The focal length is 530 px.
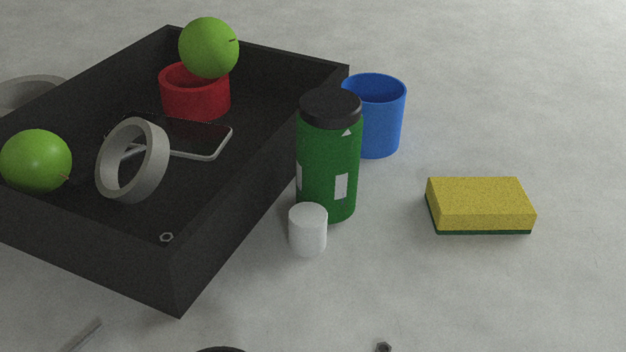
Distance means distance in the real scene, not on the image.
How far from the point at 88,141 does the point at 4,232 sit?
0.619ft

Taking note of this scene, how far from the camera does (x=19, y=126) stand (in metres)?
0.61

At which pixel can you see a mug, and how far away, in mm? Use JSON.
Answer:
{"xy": [379, 114], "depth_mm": 640}

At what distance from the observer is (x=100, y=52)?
90.4 cm

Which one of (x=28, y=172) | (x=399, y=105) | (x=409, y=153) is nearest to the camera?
(x=28, y=172)

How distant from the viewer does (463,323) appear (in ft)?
1.59

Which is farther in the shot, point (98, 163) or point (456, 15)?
point (456, 15)

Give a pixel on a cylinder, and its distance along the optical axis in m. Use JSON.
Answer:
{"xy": [307, 229], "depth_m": 0.519}

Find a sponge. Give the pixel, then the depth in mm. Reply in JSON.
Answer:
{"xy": [478, 206], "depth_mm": 568}

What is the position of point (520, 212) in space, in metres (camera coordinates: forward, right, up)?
(0.561, 0.218, -0.039)

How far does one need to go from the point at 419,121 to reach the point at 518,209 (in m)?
0.23

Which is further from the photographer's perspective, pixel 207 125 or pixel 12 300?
pixel 207 125

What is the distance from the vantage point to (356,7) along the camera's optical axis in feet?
3.60

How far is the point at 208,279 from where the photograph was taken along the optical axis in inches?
20.09

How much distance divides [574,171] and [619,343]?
10.13 inches

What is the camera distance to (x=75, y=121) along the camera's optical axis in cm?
68.6

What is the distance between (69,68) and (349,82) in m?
0.47

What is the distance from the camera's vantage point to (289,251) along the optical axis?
1.801 feet

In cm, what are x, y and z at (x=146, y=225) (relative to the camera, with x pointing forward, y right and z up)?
(57.1, -17.8, -5.3)

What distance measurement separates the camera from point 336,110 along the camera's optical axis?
504 millimetres
